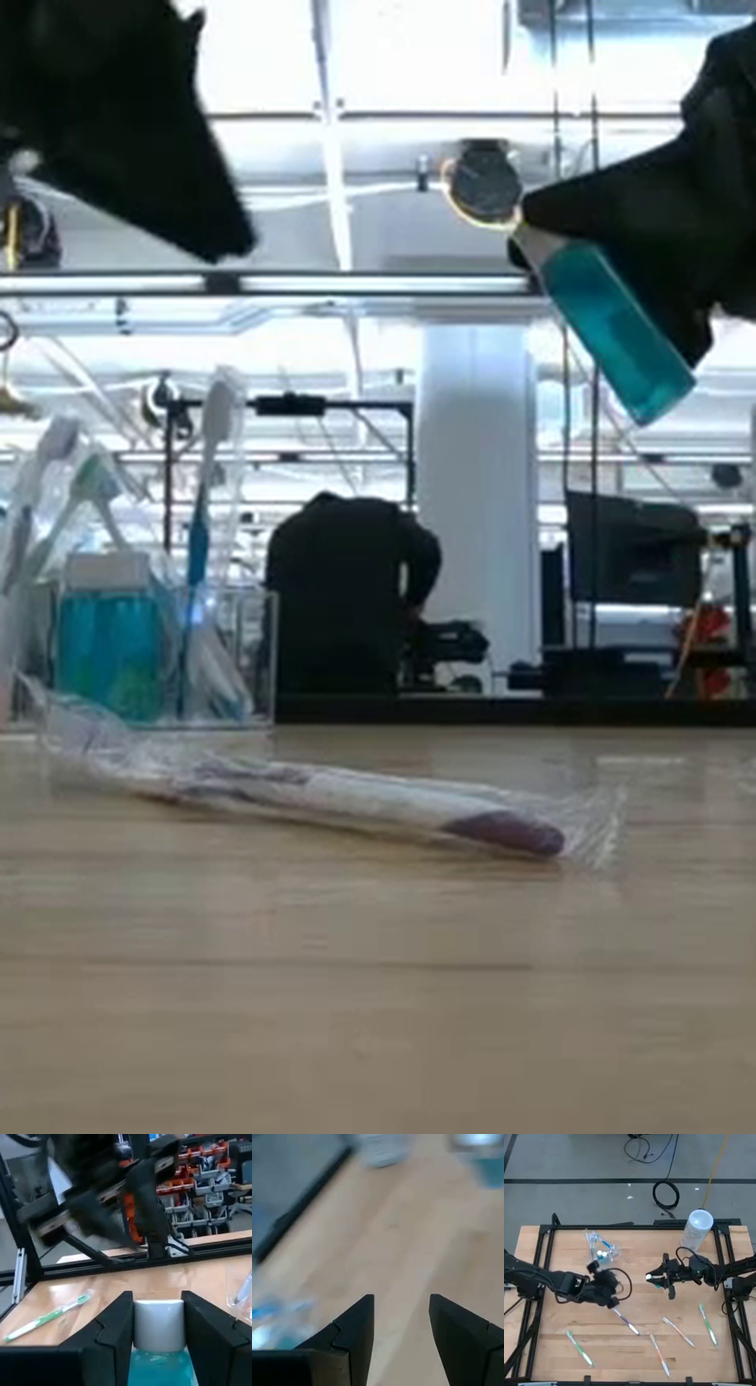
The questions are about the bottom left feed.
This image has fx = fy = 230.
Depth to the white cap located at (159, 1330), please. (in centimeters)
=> 9.3
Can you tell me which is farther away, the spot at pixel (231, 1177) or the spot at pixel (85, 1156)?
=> spot at pixel (231, 1177)
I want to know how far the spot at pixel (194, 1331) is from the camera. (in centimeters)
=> 8.5
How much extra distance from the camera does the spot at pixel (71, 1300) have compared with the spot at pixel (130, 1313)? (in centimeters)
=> 45.3
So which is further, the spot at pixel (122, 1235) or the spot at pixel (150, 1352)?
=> spot at pixel (122, 1235)
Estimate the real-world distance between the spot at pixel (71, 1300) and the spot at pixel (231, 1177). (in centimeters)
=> 200.2
